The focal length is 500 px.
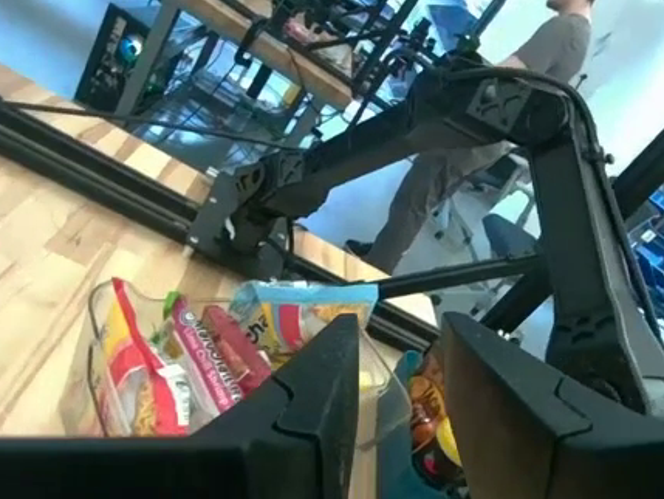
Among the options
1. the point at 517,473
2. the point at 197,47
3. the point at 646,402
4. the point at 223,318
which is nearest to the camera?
the point at 517,473

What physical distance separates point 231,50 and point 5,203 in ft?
9.592

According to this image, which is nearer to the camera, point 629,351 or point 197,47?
point 629,351

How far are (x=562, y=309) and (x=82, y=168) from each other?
1.817 ft

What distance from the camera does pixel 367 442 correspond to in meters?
0.538

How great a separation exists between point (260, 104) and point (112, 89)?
858 millimetres

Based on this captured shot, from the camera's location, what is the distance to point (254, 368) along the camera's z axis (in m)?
0.374

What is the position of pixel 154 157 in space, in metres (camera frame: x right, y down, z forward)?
(-0.257, -0.134, 0.742)

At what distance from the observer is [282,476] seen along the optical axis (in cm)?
4.1

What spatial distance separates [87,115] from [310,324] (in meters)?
0.515

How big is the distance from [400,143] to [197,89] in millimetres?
2527

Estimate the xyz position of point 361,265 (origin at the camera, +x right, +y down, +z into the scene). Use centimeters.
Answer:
(5.1, 2.7, 84.7)

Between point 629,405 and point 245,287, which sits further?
point 245,287

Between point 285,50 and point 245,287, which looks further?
point 285,50

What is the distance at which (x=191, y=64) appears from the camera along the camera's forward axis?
2.848m

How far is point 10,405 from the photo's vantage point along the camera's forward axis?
0.376 meters

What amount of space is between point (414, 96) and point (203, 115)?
2.378 metres

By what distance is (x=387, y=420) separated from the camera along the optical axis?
53.5cm

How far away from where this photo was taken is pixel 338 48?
198.2 cm

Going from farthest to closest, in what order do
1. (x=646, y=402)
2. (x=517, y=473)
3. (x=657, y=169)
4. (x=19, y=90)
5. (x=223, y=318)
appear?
(x=19, y=90)
(x=657, y=169)
(x=223, y=318)
(x=646, y=402)
(x=517, y=473)

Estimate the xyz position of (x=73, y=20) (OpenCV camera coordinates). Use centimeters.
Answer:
(-151.8, -134.6, 301.9)

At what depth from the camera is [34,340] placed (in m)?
0.427

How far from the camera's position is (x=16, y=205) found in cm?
52.7
